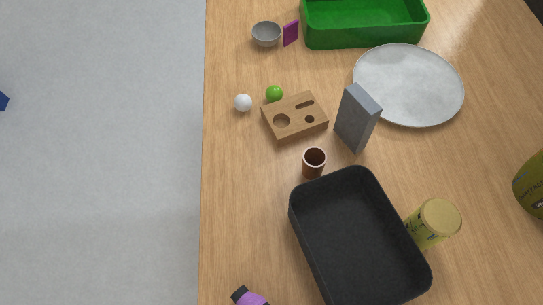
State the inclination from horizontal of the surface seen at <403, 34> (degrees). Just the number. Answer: 90
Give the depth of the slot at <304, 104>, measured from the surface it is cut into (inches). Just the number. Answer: 0.5
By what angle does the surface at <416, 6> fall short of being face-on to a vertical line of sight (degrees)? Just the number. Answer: 90
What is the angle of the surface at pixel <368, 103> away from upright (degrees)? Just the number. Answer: 90
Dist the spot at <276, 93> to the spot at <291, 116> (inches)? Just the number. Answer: 2.9
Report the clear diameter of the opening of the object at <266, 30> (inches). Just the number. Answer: 3.0
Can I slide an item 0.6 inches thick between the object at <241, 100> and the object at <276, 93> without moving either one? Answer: Yes
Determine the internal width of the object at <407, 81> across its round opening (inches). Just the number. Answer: 10.5
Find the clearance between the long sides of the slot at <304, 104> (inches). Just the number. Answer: 0.5
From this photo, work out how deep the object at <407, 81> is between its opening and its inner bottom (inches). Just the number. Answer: 0.7
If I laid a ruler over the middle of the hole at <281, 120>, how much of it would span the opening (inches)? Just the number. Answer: 1.6
